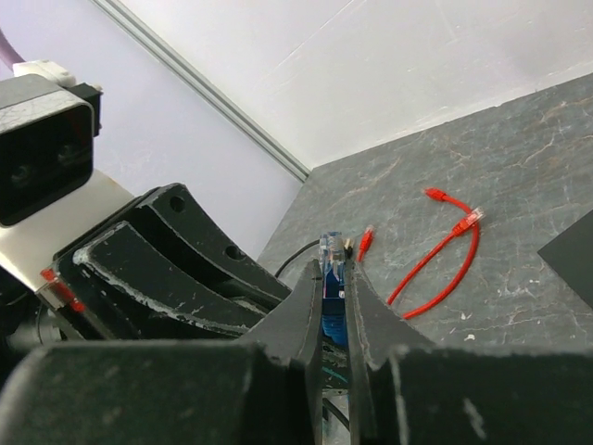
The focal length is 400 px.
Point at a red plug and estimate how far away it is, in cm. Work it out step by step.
Pixel: (473, 217)
Edges: (451, 235), (481, 210)
Apparent span = √((481 - 451)² + (235 - 210)²) = 39 px
True span ≈ 4.2 cm
Distance from the camera = focal length · true span / apparent span = 400 · 4.2 / 39 = 43.1 cm
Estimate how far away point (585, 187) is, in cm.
38.2
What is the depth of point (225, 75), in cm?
85.8
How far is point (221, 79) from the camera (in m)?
0.878
